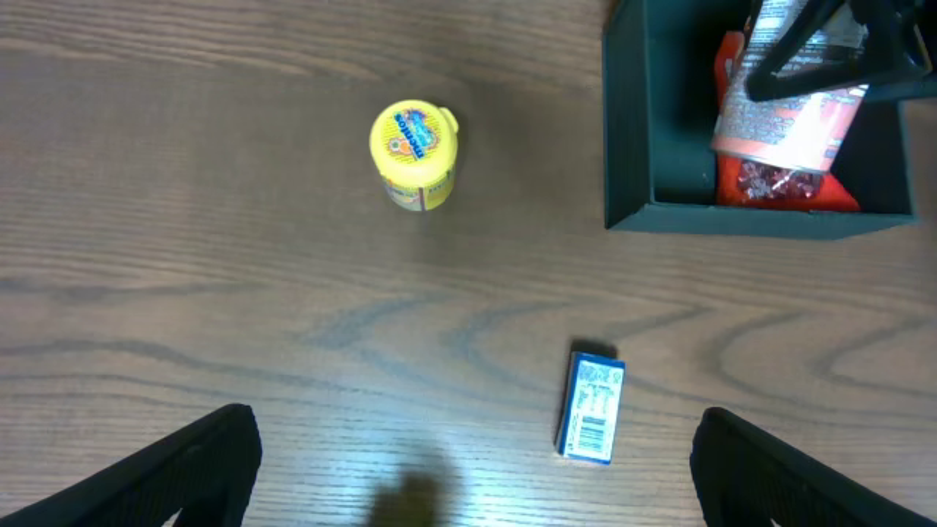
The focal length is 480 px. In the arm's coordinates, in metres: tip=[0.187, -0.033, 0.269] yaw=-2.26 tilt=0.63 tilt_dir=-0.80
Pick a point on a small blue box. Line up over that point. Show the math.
Small blue box: at (596, 372)
Going straight down, the gripper lands at: (441, 365)
Gap right in the image ~ 0.116 m
Gap up in the image ~ -0.003 m
Image right, in the arm's axes = (cos(yaw), sin(yaw)) = (cos(-2.26), sin(-2.26)) = (-0.636, -0.772)
Image up, in the arm's axes = (-sin(yaw), cos(yaw)) = (0.772, -0.636)
Move = gap right * image right + gap up * image up = 0.116 * (-0.636, -0.772) + (-0.003) * (0.772, -0.636) = (-0.076, -0.088) m
Goal = tip + move = (0.187, -0.033) + (-0.076, -0.088) = (0.111, -0.121) m
Distance to move = sqrt((-0.076)**2 + (-0.088)**2) = 0.116 m
Already lined up (within 0.02 m)? 0.116 >= 0.02, so no
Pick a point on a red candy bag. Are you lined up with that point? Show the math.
Red candy bag: at (759, 185)
Going straight down, the gripper lands at: (441, 365)
Gap right in the image ~ 0.244 m
Gap up in the image ~ 0.141 m
Image right, in the arm's axes = (cos(yaw), sin(yaw)) = (cos(-2.26), sin(-2.26)) = (-0.636, -0.772)
Image up, in the arm's axes = (-sin(yaw), cos(yaw)) = (0.772, -0.636)
Move = gap right * image right + gap up * image up = 0.244 * (-0.636, -0.772) + 0.141 * (0.772, -0.636) = (-0.046, -0.278) m
Goal = tip + move = (0.187, -0.033) + (-0.046, -0.278) = (0.141, -0.311) m
Distance to move = sqrt((-0.046)**2 + (-0.278)**2) = 0.282 m
Lined up (within 0.02 m)? 0.282 >= 0.02, so no
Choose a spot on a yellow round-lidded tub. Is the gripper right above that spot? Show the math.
Yellow round-lidded tub: at (415, 141)
Going straight down, the gripper lands at: (441, 365)
Gap right in the image ~ -0.021 m
Gap up in the image ~ 0.143 m
Image right, in the arm's axes = (cos(yaw), sin(yaw)) = (cos(-2.26), sin(-2.26)) = (-0.636, -0.772)
Image up, in the arm's axes = (-sin(yaw), cos(yaw)) = (0.772, -0.636)
Move = gap right * image right + gap up * image up = -0.021 * (-0.636, -0.772) + 0.143 * (0.772, -0.636) = (0.124, -0.075) m
Goal = tip + move = (0.187, -0.033) + (0.124, -0.075) = (0.311, -0.108) m
Distance to move = sqrt(0.124**2 + (-0.075)**2) = 0.145 m
Lined up (within 0.02 m)? 0.145 >= 0.02, so no
